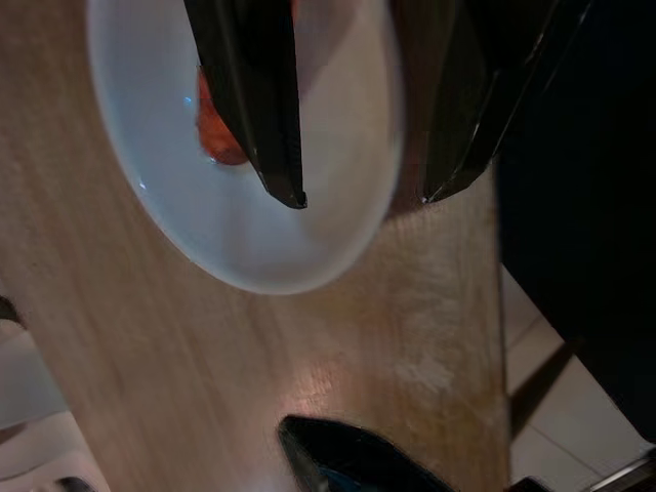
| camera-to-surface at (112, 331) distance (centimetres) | 43 |
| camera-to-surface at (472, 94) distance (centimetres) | 7 |
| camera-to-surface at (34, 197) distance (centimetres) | 40 |
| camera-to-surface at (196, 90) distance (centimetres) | 20 |
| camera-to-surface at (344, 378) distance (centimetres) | 25 |
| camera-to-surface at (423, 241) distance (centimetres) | 18 |
